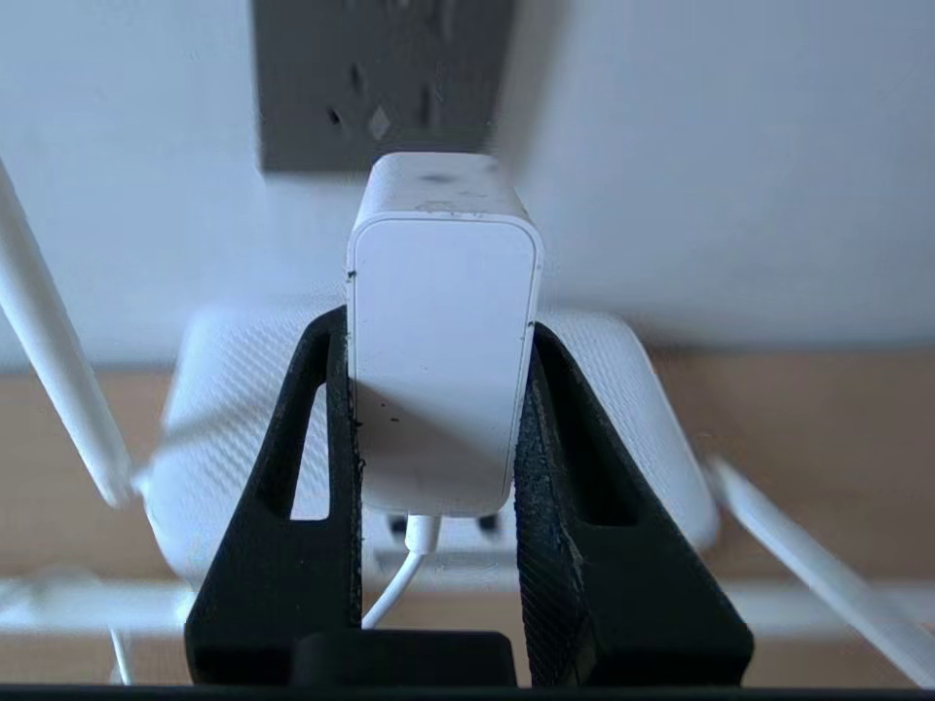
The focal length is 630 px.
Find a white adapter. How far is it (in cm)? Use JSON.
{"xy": [440, 361], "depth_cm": 10.4}
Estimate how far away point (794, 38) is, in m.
0.226
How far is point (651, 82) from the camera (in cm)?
23.9
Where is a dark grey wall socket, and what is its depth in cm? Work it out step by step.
Location: (384, 83)
Endpoints: (255, 88), (500, 88)
Span in pixels = 500 - 255 = 245 px
Actual span ≈ 8.7 cm
Depth = focal length × actual span / span in pixels = 630 × 8.7 / 245 = 22.4 cm
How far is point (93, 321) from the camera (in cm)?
28.8
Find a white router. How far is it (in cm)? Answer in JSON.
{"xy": [626, 389], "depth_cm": 27.5}
